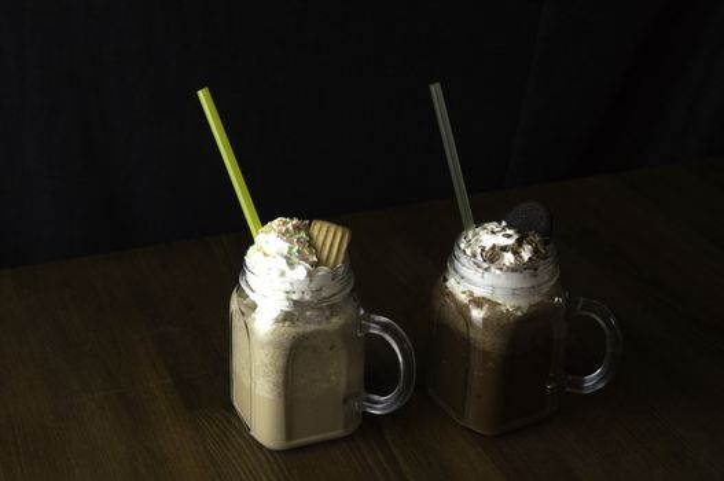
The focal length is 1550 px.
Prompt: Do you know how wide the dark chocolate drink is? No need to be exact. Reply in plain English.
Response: The dark chocolate drink has a width of 0.09 meters.

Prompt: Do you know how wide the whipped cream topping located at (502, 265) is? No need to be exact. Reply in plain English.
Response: The whipped cream topping located at (502, 265) has a width of 0.07 meters.

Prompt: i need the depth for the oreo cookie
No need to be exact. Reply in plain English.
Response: The z-distance from the camera to the oreo cookie is 1.07 meters.

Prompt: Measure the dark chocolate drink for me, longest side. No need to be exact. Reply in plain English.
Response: The object referred to as the dark chocolate drink is roughly 0.14 meters long.

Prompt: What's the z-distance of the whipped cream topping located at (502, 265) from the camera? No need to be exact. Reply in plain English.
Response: From where the picture was taken, the whipped cream topping located at (502, 265) is about 1.03 meters away.

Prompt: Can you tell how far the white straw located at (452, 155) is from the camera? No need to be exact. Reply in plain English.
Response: The z-distance from the camera to the white straw located at (452, 155) is 1.09 meters.

